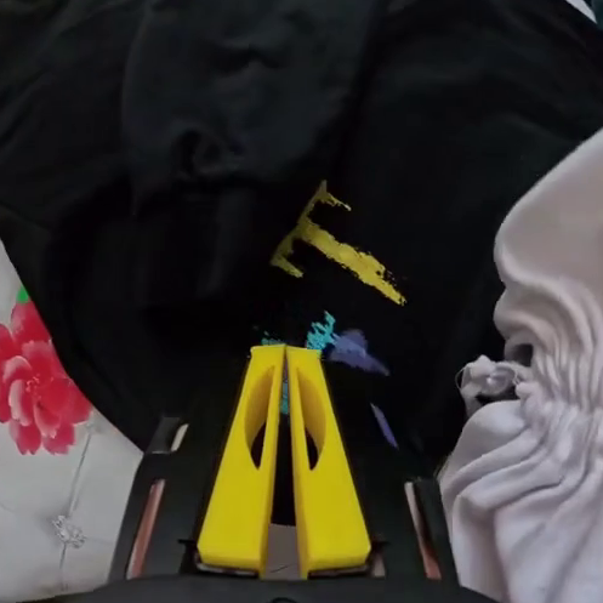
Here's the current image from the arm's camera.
- Using depth, how far is the spot at x=120, y=365 from the spot at x=369, y=266?
[A] 153 millimetres [B] 96 millimetres
- [A]
- what is distance of the spot at x=232, y=120 to the camera
[A] 583 millimetres [B] 163 millimetres [C] 308 millimetres
- [B]
- Guess how far the spot at x=141, y=197 is from the lens.
[A] 159 millimetres [B] 92 millimetres
- [A]
- Distance of the spot at x=120, y=365 from the lens?
[A] 181 millimetres [B] 93 millimetres
- [A]
- Can you tell how far the spot at x=369, y=266 is from the camera?
[A] 23 millimetres [B] 184 millimetres [C] 46 millimetres [D] 92 millimetres
- [B]
